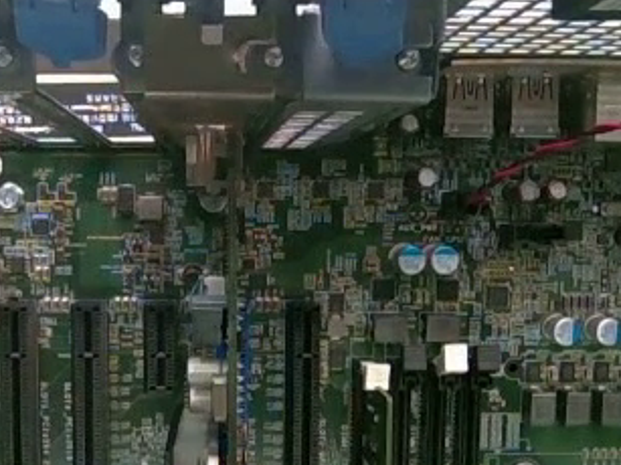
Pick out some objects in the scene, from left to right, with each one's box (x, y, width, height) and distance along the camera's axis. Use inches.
black memory slot: [142, 299, 36, 93], 9.1 in
blue and silver capacitor: [425, 243, 36, 34], 9.0 in

